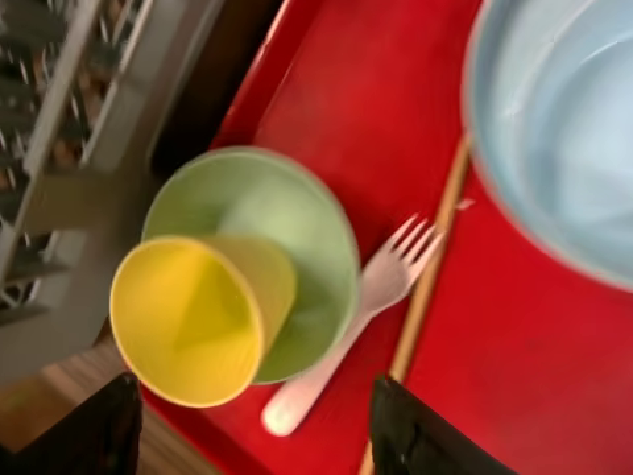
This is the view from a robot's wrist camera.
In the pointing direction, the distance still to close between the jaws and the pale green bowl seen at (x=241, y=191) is 5.8 in.
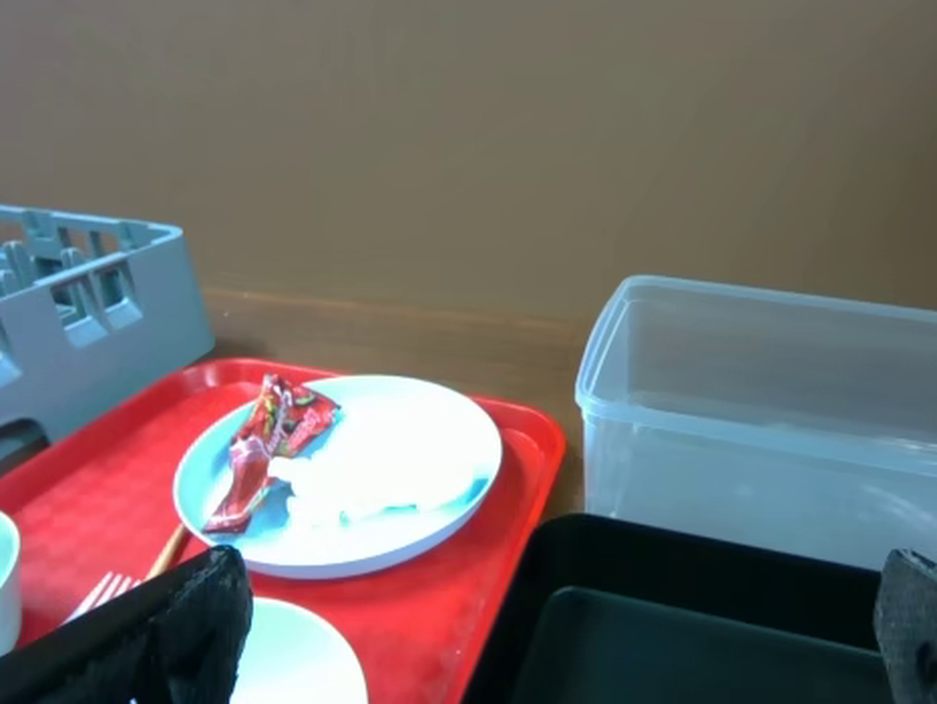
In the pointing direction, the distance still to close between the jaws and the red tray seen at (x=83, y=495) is 9.0 in.
